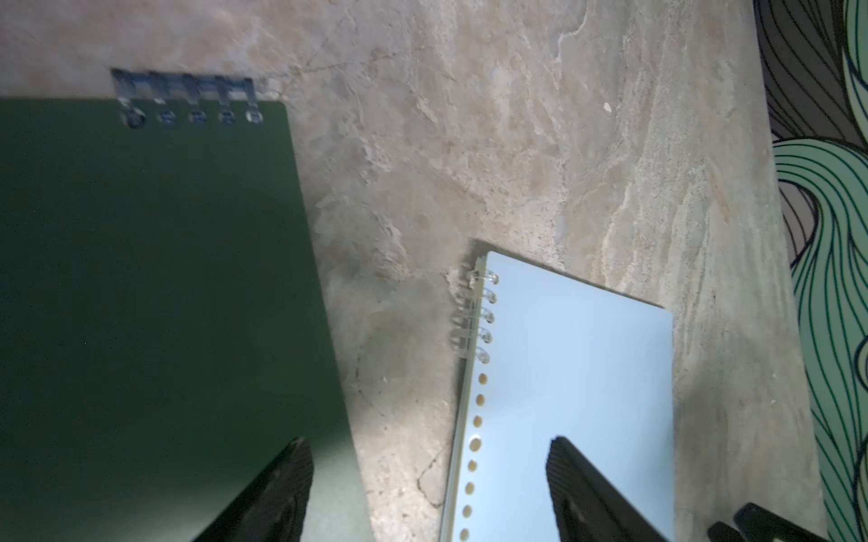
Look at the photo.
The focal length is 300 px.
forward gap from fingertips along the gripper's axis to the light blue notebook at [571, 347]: 0.09 m.
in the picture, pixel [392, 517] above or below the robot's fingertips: Below.
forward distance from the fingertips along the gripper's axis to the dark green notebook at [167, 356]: 0.02 m.
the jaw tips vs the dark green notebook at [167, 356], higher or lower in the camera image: Lower.
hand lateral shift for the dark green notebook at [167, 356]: Left 0.09 m.
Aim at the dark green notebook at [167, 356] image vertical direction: Up.
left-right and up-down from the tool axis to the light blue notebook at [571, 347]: Right 0.09 m, down 0.03 m.
